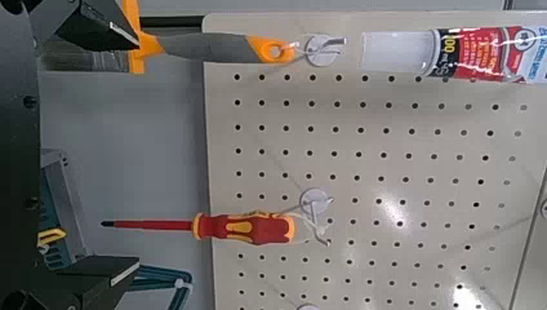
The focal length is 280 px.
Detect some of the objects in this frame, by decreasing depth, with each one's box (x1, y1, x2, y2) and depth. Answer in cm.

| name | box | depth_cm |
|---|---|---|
| beige pegboard | [204, 12, 547, 310] | 33.3 |
| red screwdriver | [101, 211, 295, 245] | 26.4 |
| red sealant tube | [361, 26, 547, 84] | 20.5 |

